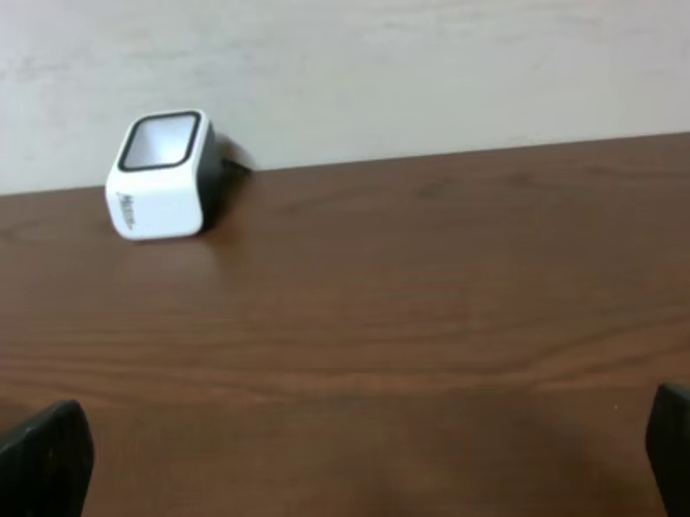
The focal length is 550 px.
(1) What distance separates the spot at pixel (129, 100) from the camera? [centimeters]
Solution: 58.3 cm
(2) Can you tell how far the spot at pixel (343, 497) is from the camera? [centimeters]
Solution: 27.1 cm
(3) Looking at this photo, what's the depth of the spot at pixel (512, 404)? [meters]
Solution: 0.300 m
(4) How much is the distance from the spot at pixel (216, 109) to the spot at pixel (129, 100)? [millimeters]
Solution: 94 mm
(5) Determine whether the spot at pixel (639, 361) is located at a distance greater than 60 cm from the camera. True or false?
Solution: false
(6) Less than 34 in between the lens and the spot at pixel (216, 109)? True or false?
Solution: true
